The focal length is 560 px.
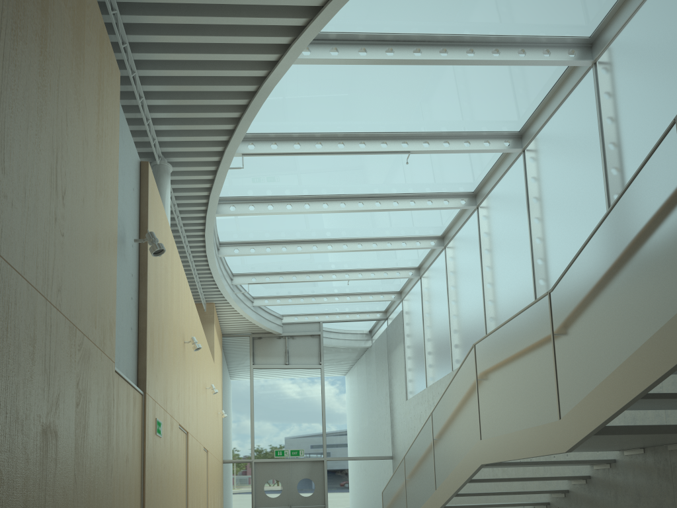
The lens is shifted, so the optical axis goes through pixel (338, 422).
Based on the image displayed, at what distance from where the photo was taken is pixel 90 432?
3.09 m

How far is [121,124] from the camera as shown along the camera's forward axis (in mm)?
4231

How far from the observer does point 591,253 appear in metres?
3.79

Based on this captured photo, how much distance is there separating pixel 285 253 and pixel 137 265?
6.47m

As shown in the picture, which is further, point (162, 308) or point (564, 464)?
point (564, 464)

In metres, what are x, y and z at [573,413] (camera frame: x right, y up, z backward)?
(1.67, 0.06, -4.00)

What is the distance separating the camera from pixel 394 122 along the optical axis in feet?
24.4

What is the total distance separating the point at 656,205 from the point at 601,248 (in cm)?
51

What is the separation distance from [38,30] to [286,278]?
10.3 meters

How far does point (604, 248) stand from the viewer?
12.0 feet

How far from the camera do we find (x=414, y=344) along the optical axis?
1367cm

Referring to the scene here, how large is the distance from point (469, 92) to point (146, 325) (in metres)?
5.11

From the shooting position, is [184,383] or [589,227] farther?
[184,383]

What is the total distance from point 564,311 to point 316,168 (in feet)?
18.1

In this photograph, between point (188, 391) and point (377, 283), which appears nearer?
point (188, 391)

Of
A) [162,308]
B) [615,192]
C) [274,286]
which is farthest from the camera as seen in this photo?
[274,286]

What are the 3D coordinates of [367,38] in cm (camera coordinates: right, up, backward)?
(31, 403, -590)

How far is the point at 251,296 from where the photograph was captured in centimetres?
1397

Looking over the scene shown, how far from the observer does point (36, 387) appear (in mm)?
2334

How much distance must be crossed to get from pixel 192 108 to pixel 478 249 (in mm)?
5386

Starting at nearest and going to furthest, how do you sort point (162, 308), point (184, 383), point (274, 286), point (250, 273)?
1. point (162, 308)
2. point (184, 383)
3. point (250, 273)
4. point (274, 286)

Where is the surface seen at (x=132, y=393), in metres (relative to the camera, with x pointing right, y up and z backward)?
(-1.57, 0.22, -4.29)

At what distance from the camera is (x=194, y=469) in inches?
320
